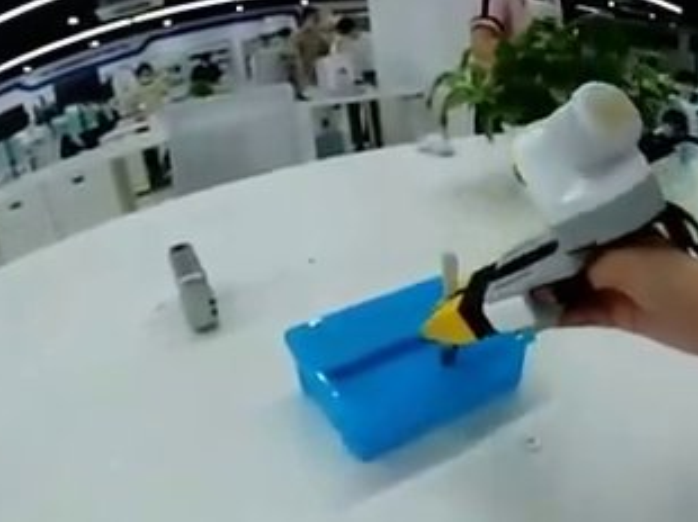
From the lens, the surface at (410, 64) is about ten feet away.
The surface at (32, 16) appears at a camera distance of twelve feet.
Seen from the camera, the surface at (336, 185) lies at a depth of three feet.
Comparing how far the surface at (61, 100) and the surface at (327, 442) are from the camera, the farther is the surface at (61, 100).
Between the surface at (160, 25) and the surface at (636, 262), the nearer to the camera turns out to be the surface at (636, 262).
The straight-line distance between the surface at (61, 100) and the surface at (160, 25) is four feet.
The distance separating the surface at (410, 64) and the surface at (636, 262) is roughly ten feet.
